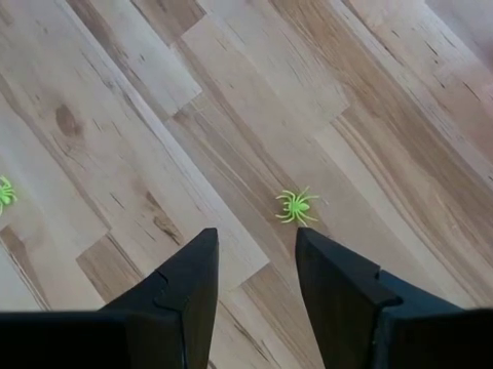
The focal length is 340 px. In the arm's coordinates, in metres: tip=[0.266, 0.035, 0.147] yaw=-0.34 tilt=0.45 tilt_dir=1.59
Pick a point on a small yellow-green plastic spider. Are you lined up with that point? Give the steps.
Small yellow-green plastic spider: pixel (298, 206)
Going straight down, the gripper lands at: (276, 221)
Offset right in the picture ~ 0.017 m
Offset up in the picture ~ 0.011 m
Picture right, in the arm's axes = (cos(yaw), sin(yaw)) = (cos(-0.34), sin(-0.34)) = (0.943, -0.333)
Picture up, in the arm's axes = (-sin(yaw), cos(yaw)) = (0.333, 0.943)
Move = offset right * picture right + offset up * picture up = 0.017 * (0.943, -0.333) + 0.011 * (0.333, 0.943) = (0.020, 0.005) m
Goal = tip + move = (0.266, 0.035) + (0.020, 0.005) = (0.286, 0.040) m
Distance to move = sqrt(0.020**2 + 0.005**2) = 0.021 m
Lined up (within 0.02 m)? 0.021 >= 0.02, so no
